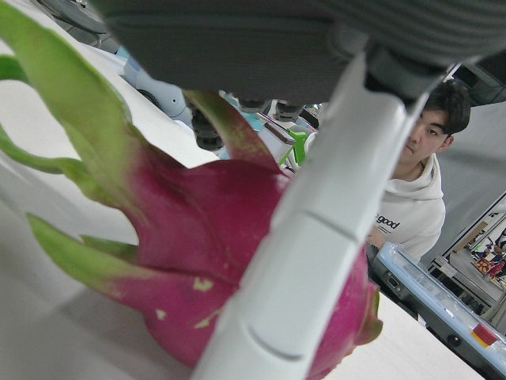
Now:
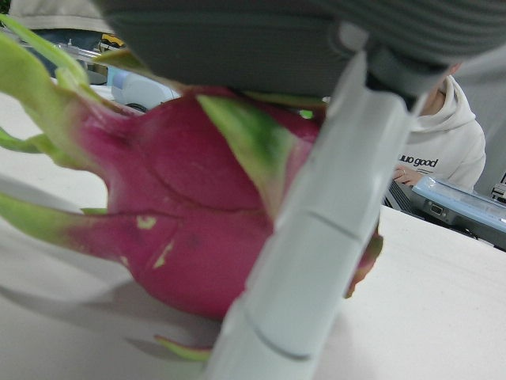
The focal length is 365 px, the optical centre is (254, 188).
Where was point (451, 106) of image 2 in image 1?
[426, 179]
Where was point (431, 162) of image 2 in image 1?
[392, 224]
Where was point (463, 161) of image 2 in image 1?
[420, 232]
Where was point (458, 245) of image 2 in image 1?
[407, 328]
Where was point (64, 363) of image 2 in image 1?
out of view
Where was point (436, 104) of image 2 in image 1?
[413, 172]
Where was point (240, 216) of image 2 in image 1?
hidden
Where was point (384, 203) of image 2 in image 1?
hidden
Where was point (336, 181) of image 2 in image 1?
moved
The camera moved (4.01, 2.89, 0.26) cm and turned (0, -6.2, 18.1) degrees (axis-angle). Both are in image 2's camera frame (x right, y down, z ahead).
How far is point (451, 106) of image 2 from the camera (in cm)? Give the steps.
Same point in image 1: (426, 179)
Lens distortion: small
Without the rotation = (426, 179) rotated by (0, 6.2, -18.1) degrees = (464, 116)
Parallax in x = 464 − 451 = 13 px
Pixels from centre = 464 − 254 = 210 px
Depth = (focal length × move right − pixels from centre × move ahead) / parallax = (365 × 4.01 − 210 × 0.26) / 13 = (1463.65 − 54.6) / 13 = 1409.05 / 13 = 108.4 cm
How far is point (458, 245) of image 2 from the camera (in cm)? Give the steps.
Same point in image 1: (407, 328)
Lens distortion: small
Without the rotation = (407, 328) rotated by (0, 6.2, -18.1) degrees = (494, 272)
Parallax in x = 494 − 458 = 36 px
Pixels from centre = 494 − 254 = 240 px
Depth = (focal length × move right − pixels from centre × move ahead) / parallax = (365 × 4.01 − 240 × 0.26) / 36 = (1463.65 − 62.4) / 36 = 1401.25 / 36 = 38.9 cm
